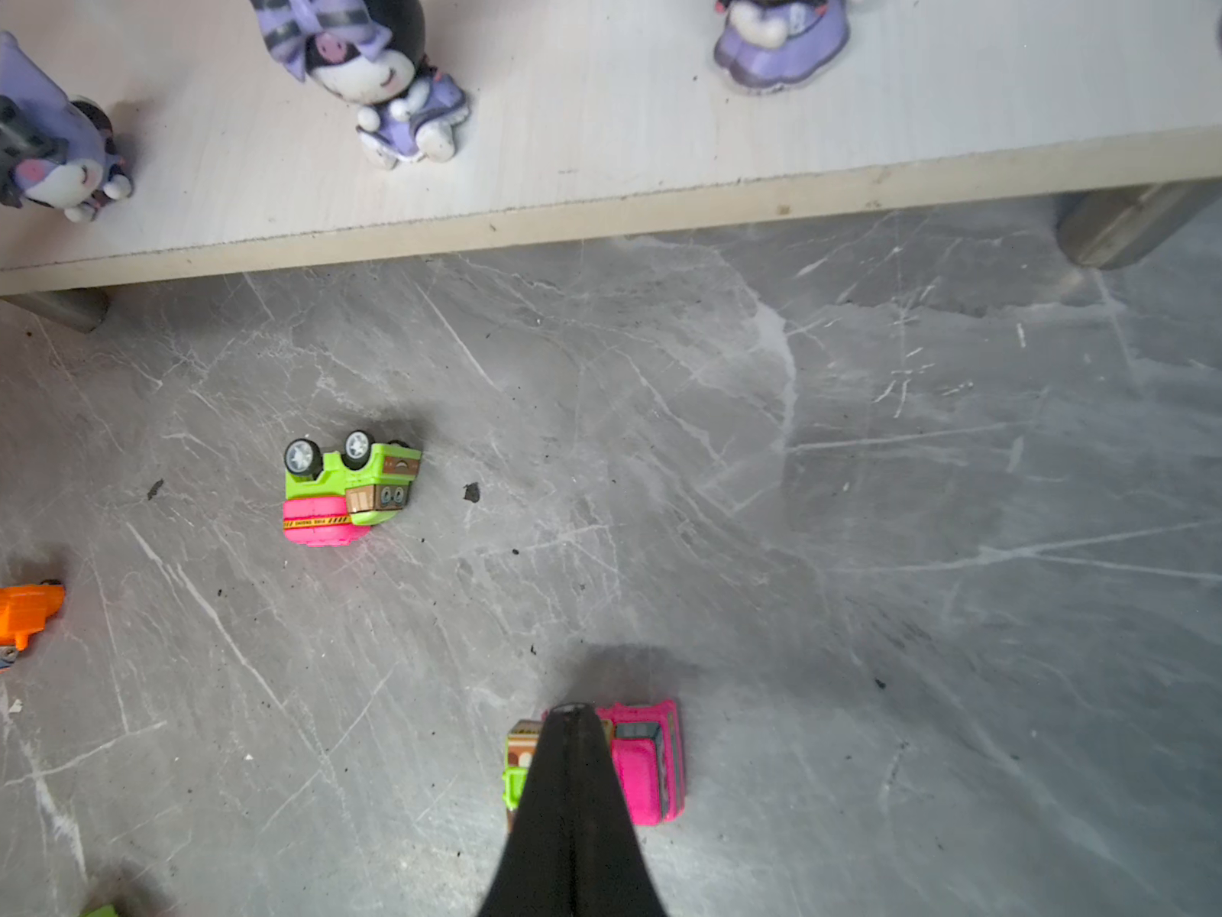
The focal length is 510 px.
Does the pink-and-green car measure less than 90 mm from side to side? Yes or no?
yes

